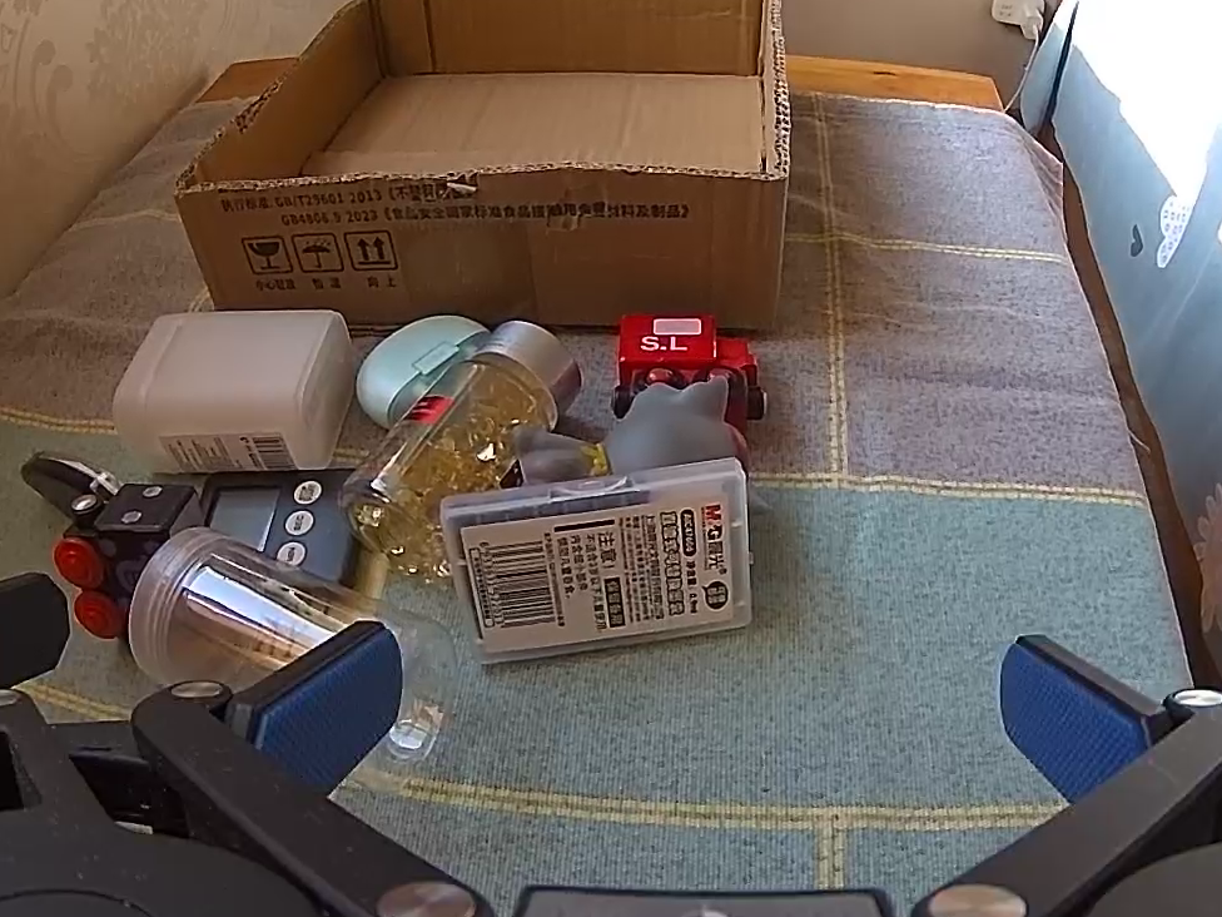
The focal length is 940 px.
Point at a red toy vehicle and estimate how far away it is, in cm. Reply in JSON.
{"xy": [661, 350], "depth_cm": 34.1}
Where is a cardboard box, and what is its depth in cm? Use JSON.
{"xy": [626, 174], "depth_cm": 33.1}
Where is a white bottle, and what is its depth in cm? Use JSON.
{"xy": [217, 390], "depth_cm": 30.8}
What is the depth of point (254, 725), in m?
0.089
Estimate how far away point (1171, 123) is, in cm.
95.5
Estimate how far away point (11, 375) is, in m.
0.367
